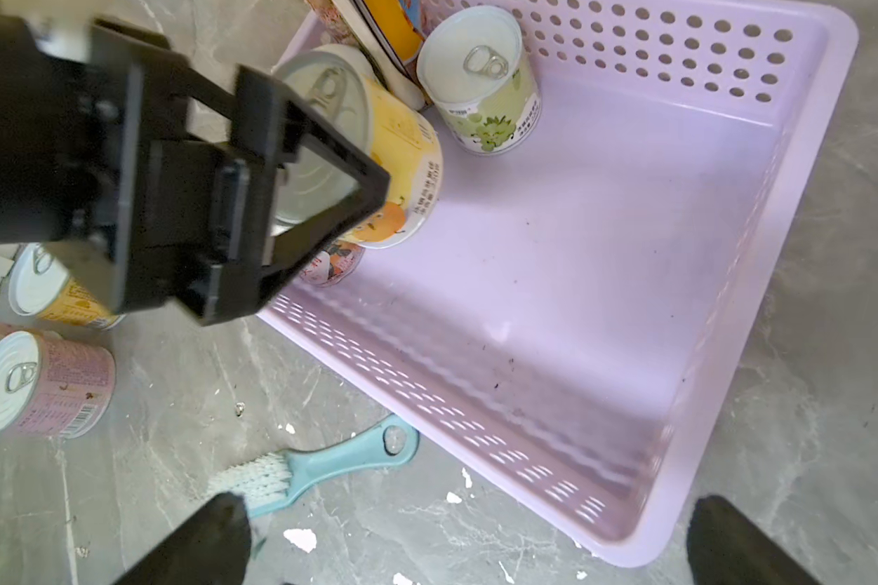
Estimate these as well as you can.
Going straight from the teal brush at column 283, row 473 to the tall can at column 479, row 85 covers 27.9 cm.
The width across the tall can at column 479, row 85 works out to 6.9 cm.
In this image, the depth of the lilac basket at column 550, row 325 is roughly 30.4 cm.
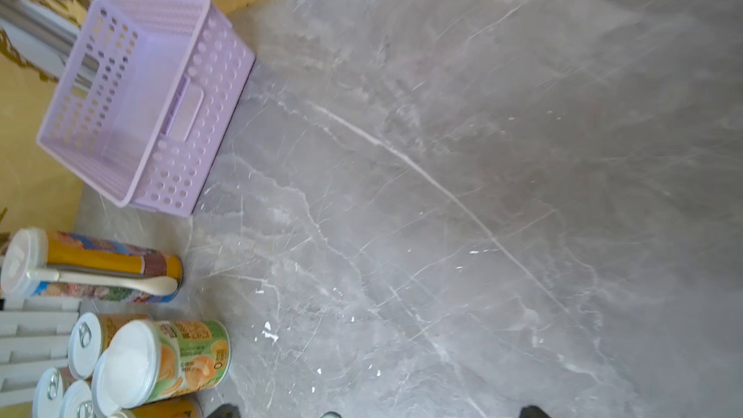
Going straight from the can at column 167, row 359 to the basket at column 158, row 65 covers 51.3 cm.
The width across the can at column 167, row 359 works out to 7.4 cm.
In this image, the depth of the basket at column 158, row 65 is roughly 53.1 cm.
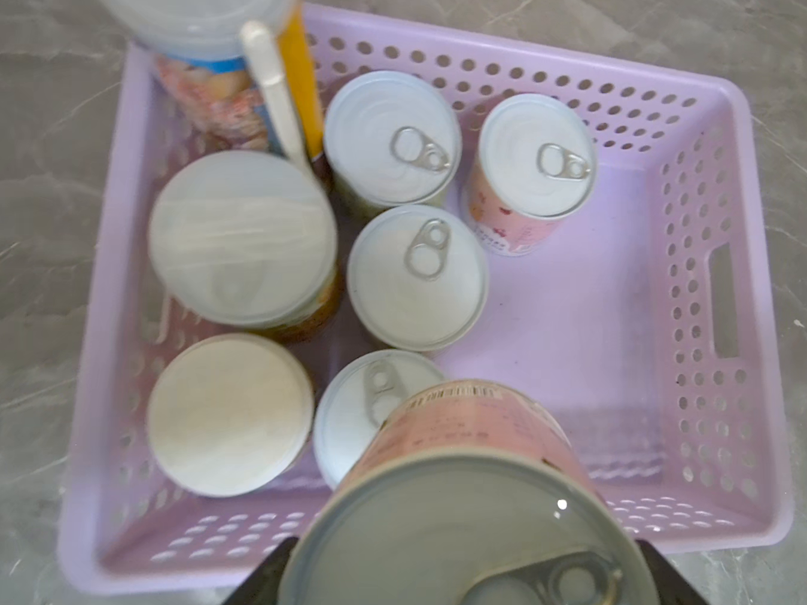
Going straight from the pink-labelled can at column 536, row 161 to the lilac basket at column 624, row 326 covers 13.5 cm.
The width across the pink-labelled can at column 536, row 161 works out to 7.3 cm.
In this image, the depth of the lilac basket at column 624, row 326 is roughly 30.2 cm.
